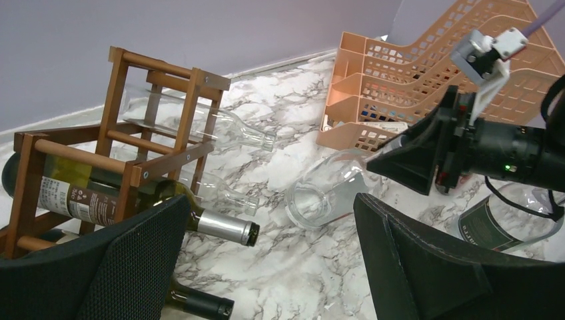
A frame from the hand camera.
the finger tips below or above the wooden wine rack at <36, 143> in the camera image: below
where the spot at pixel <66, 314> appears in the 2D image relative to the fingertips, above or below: below
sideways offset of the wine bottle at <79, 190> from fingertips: 0.21 m left
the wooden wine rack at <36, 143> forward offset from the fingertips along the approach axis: 0.12 m
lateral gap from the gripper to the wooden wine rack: 0.24 m left
